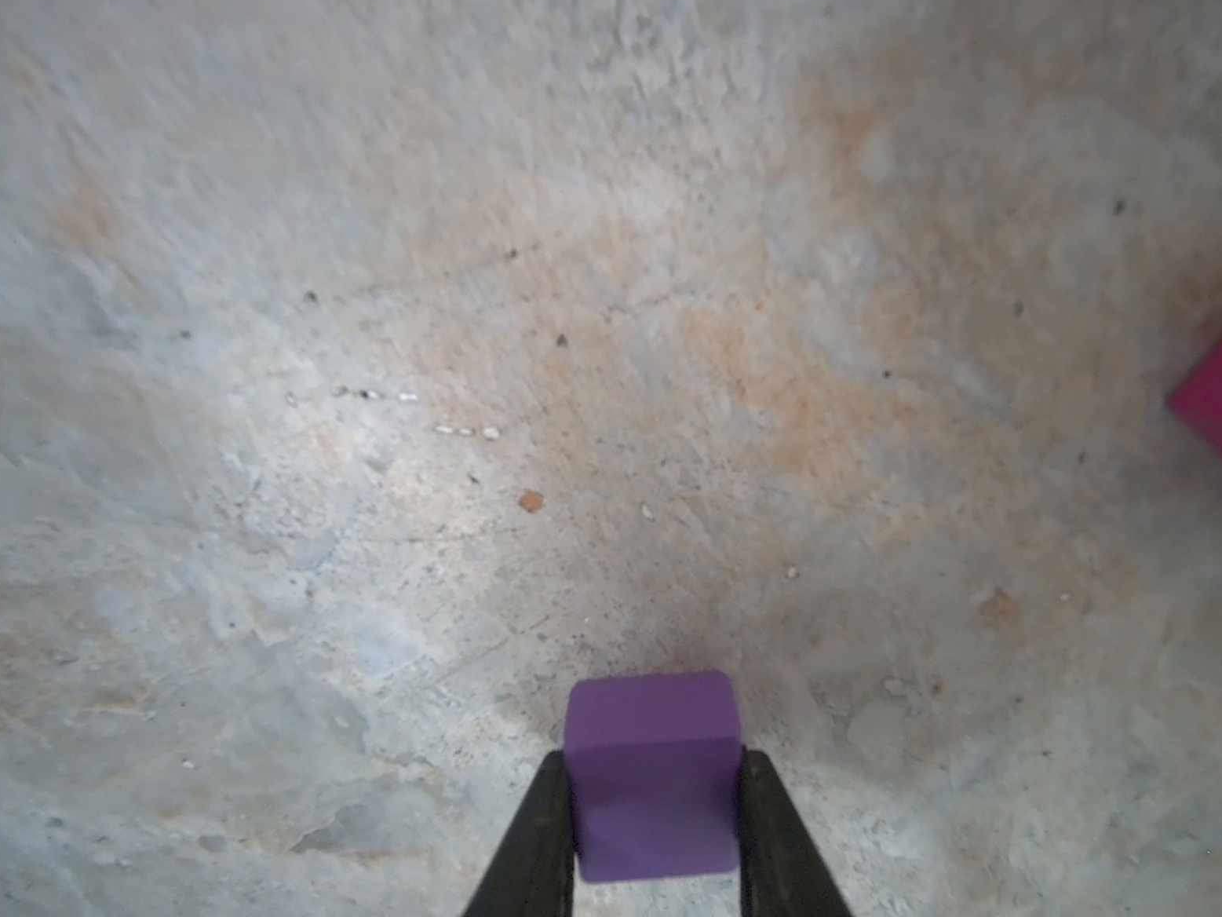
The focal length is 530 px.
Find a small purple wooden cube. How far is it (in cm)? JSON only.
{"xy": [651, 732], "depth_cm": 8.8}
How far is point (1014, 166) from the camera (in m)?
0.08
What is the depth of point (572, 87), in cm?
7.0
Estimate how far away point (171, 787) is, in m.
0.10
